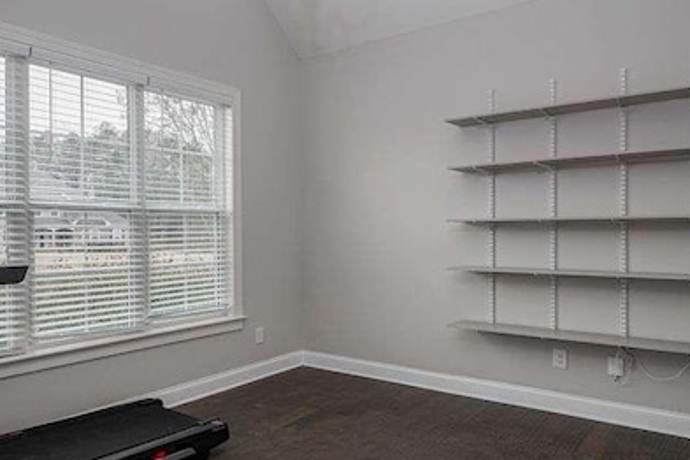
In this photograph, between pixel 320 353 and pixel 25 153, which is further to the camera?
pixel 320 353

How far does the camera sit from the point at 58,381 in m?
2.96

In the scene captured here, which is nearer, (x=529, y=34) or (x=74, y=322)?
(x=74, y=322)

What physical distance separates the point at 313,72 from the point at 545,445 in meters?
3.46

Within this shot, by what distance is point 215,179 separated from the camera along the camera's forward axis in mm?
4019

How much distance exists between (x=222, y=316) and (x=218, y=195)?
3.09ft

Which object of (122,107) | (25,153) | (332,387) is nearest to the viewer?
(25,153)

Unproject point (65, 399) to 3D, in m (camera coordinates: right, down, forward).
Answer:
(-1.64, 0.99, 2.99)

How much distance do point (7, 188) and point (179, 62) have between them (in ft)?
4.83

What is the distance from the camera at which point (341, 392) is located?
4.00m

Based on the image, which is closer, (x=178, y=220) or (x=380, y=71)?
(x=178, y=220)

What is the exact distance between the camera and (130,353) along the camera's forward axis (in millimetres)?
3342

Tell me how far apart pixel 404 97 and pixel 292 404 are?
2530mm

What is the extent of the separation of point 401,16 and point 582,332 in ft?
8.79

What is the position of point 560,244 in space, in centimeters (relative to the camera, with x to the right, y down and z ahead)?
(145, 10, 363)

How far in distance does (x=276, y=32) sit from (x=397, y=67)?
44.2 inches

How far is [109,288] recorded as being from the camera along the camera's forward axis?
3.28 m

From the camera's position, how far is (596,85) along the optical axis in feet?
11.5

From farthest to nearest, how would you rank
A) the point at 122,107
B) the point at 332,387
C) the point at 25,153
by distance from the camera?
the point at 332,387, the point at 122,107, the point at 25,153

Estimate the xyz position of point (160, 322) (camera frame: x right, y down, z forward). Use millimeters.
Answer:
(-1290, 641, 3588)

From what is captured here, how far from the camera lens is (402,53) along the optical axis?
429cm

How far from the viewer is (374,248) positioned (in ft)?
14.6

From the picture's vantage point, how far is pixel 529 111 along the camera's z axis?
137 inches
